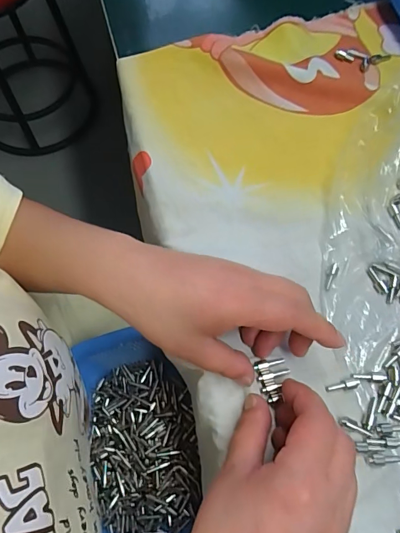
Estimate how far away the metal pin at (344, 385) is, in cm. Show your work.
Edges: (325, 388), (360, 383)
True size: about 2.5 cm
Size in the image = sqrt((360 - 325)^2 + (388 - 383)^2) = 35 px
Focal length: about 400 px
Depth = focal length * true size / size in the image = 400 * 2.5 / 35 = 28.6 cm
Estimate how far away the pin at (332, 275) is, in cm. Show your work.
Edges: (336, 263), (325, 290)
True size: about 2.3 cm
Size in the image = sqrt((336 - 325)^2 + (290 - 263)^2) = 29 px
Depth = focal length * true size / size in the image = 400 * 2.3 / 29 = 31.7 cm
